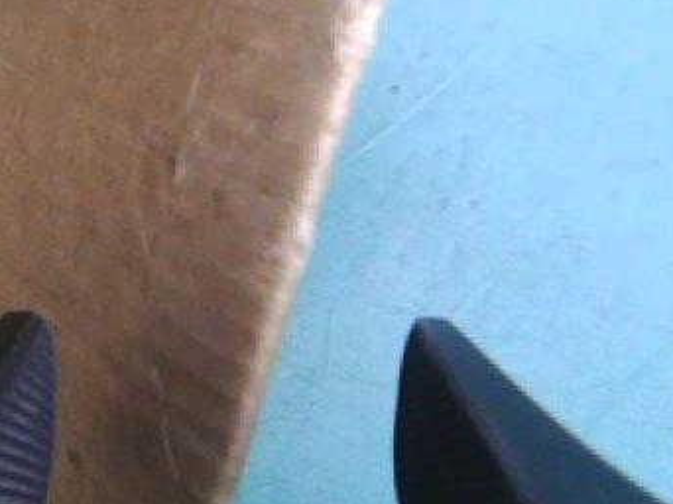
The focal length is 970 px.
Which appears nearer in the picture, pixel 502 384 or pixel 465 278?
pixel 502 384

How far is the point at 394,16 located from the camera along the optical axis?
0.654ft

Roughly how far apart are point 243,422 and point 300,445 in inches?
4.34

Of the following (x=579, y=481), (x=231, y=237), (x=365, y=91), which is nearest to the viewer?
(x=579, y=481)

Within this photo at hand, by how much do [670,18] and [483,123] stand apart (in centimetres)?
4.4

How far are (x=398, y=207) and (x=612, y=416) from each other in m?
0.071

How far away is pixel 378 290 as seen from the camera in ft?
0.714

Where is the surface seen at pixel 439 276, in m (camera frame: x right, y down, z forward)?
(0.022, 0.005, 0.219)

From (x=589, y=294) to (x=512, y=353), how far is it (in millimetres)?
21

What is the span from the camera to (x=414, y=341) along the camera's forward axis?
0.117 m

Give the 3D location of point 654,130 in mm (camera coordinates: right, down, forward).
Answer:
(68, -26, 218)

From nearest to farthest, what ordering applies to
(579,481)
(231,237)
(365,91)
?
(579,481) < (231,237) < (365,91)

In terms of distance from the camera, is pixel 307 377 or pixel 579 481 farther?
pixel 307 377

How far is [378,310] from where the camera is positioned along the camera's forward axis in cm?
21.9

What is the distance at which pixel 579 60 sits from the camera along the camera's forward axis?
21.0cm

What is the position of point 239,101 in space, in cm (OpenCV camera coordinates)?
(-1.1, -1.8, 11.4)

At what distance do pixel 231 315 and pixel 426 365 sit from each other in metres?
0.023

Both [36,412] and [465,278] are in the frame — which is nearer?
[36,412]

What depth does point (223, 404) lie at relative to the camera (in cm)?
11.8

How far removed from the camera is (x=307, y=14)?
107 mm

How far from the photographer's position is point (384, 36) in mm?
200

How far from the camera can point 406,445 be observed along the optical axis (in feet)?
0.397
